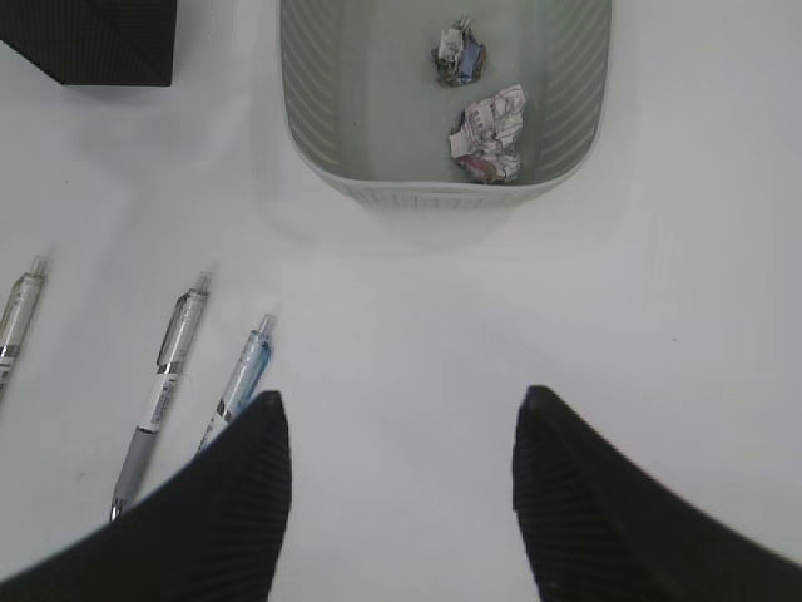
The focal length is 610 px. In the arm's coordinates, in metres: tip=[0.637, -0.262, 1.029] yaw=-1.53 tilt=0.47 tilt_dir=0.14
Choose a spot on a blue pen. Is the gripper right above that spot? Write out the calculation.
Blue pen: pixel (257, 351)
Going straight down, the gripper lands at: (411, 337)
Gap right in the image ~ -0.089 m
Gap up in the image ~ -0.007 m
Image right, in the arm's axes = (cos(yaw), sin(yaw)) = (cos(-1.53), sin(-1.53)) = (0.041, -0.999)
Image up, in the arm's axes = (-sin(yaw), cos(yaw)) = (0.999, 0.041)
Move = gap right * image right + gap up * image up = -0.089 * (0.041, -0.999) + (-0.007) * (0.999, 0.041) = (-0.011, 0.089) m
Target = tip + move = (0.637, -0.262) + (-0.011, 0.089) = (0.626, -0.173) m
Length of the move = sqrt((-0.011)**2 + 0.089**2) = 0.090 m
Lined up (within 0.02 m)? 0.090 >= 0.02, so no
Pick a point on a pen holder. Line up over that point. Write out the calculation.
Pen holder: pixel (84, 43)
Going straight down, the gripper lands at: (411, 337)
Gap right in the image ~ -0.176 m
Gap up in the image ~ 0.163 m
Image right, in the arm's axes = (cos(yaw), sin(yaw)) = (cos(-1.53), sin(-1.53)) = (0.041, -0.999)
Image up, in the arm's axes = (-sin(yaw), cos(yaw)) = (0.999, 0.041)
Move = gap right * image right + gap up * image up = -0.176 * (0.041, -0.999) + 0.163 * (0.999, 0.041) = (0.156, 0.183) m
Target = tip + move = (0.637, -0.262) + (0.156, 0.183) = (0.793, -0.079) m
Length of the move = sqrt(0.156**2 + 0.183**2) = 0.240 m
Lined up to begin with (within 0.02 m)? 0.240 >= 0.02, so no
